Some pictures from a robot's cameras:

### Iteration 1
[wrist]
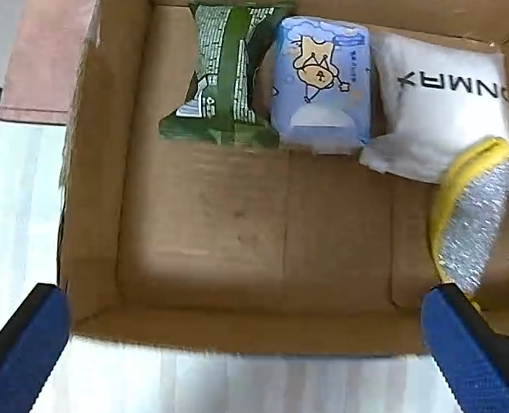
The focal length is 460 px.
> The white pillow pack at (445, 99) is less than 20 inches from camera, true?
Yes
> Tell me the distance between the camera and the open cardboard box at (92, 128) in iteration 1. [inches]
9.7 inches
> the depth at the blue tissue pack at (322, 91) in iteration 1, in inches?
12.2 inches

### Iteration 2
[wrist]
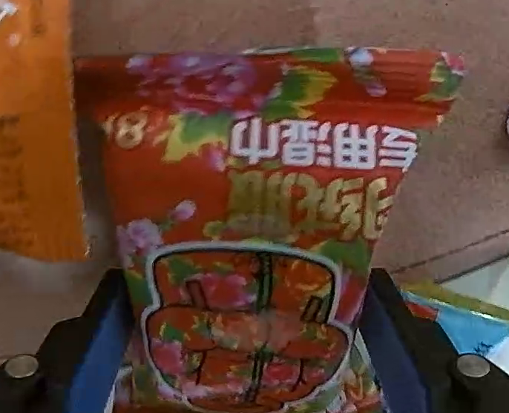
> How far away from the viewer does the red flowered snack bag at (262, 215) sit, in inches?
3.4 inches
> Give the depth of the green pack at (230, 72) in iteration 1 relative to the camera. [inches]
11.1 inches
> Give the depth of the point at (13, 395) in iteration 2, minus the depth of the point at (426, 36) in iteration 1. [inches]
-11.2 inches
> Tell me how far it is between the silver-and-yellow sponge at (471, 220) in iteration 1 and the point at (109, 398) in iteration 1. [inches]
11.4 inches
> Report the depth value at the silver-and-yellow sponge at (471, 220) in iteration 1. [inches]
11.0 inches
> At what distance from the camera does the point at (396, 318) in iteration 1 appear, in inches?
12.2 inches
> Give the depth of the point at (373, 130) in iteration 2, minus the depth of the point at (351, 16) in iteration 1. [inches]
-10.3 inches
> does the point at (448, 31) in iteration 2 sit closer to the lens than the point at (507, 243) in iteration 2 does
Yes
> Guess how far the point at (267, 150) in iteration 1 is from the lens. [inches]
13.1 inches
